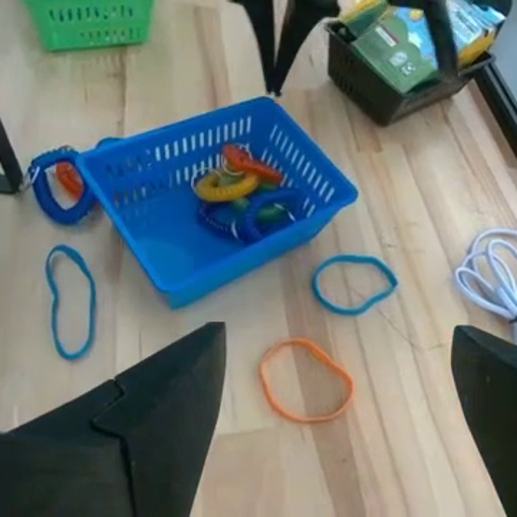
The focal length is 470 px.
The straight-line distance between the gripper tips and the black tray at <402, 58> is 38 cm.
